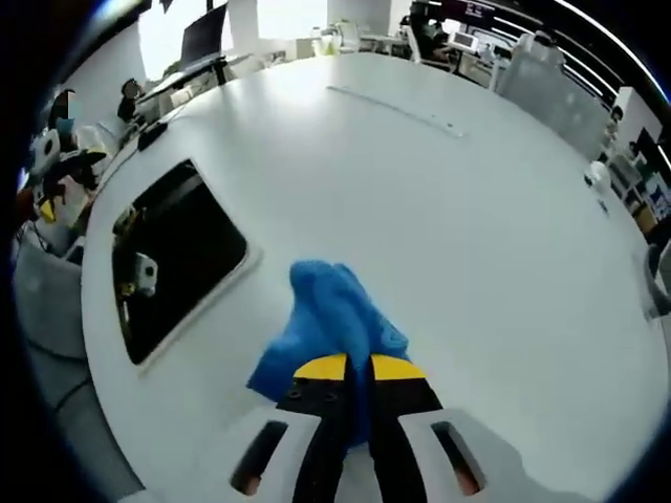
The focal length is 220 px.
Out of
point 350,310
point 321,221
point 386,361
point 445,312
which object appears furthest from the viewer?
point 321,221

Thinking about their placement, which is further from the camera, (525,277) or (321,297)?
(525,277)

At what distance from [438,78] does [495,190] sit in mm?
577

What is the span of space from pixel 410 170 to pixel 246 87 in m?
0.527

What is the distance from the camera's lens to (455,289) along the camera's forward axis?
147 mm

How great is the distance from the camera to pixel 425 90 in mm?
381

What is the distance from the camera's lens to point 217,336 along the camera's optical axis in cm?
12.7

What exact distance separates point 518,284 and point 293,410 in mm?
189

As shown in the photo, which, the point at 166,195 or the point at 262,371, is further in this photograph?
the point at 166,195

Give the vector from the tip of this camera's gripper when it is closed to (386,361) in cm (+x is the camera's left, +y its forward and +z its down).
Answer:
(-0.7, -3.0, -0.5)

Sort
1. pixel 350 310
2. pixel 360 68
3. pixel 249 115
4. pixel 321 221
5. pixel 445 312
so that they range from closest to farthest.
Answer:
1. pixel 350 310
2. pixel 445 312
3. pixel 321 221
4. pixel 249 115
5. pixel 360 68

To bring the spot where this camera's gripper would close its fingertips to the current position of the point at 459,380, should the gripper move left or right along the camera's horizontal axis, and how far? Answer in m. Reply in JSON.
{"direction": "right", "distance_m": 0.061}

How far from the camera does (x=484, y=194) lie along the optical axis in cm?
20.0

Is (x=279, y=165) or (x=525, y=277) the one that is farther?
(x=279, y=165)

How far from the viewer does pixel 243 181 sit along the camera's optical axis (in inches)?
7.96

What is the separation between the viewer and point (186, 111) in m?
0.380

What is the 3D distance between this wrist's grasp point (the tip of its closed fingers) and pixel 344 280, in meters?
0.044

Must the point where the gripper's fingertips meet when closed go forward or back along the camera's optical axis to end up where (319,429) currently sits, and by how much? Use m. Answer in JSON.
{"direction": "back", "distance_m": 0.077}

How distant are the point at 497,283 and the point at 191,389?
246 mm

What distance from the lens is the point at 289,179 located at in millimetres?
201

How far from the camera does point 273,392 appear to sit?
0.354ft

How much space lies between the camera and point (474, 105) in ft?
1.207

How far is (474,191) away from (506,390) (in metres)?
0.192

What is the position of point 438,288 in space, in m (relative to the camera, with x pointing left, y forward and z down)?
(-0.065, 0.147, 0.023)

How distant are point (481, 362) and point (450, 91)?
0.595 metres

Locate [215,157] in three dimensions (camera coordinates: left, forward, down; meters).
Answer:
(0.174, 0.231, -0.129)

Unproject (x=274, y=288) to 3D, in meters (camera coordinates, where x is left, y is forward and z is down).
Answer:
(0.051, 0.146, 0.022)
